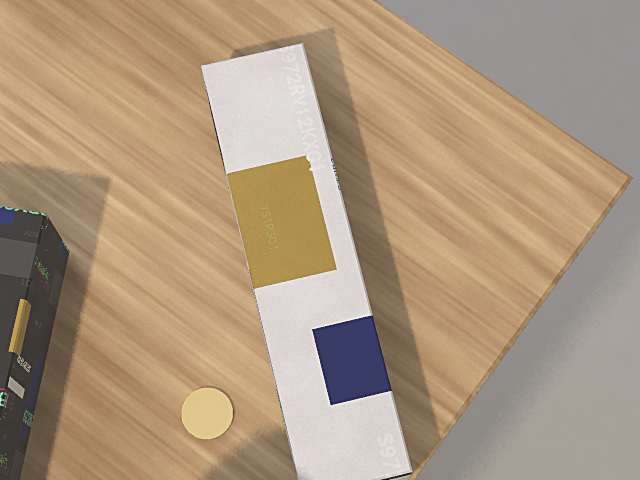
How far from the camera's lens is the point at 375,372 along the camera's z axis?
597 millimetres

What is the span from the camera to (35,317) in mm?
601

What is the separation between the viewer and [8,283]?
582 mm

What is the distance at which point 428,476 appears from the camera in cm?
141.0

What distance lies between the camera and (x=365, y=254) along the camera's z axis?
25.52 inches

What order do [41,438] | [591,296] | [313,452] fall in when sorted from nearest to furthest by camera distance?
[313,452] < [41,438] < [591,296]

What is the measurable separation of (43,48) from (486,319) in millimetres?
229

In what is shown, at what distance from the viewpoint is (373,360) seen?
0.60 metres

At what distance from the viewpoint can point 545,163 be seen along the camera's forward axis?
659 mm

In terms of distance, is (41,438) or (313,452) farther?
(41,438)

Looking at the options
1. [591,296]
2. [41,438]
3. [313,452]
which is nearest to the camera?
[313,452]

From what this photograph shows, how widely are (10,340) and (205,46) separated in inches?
6.73

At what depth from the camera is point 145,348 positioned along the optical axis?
2.090 feet

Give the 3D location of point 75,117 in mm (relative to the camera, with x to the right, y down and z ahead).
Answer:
(-107, -54, 663)

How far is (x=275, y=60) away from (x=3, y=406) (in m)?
0.18

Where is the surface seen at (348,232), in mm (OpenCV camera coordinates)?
(12, -3, 611)

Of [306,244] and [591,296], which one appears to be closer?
[306,244]

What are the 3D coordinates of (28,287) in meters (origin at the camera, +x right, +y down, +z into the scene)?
(-0.112, 0.018, 0.582)

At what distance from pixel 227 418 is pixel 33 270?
10.5 centimetres

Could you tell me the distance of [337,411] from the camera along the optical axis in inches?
23.34

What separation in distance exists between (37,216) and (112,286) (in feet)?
0.22

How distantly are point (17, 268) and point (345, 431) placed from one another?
142 mm
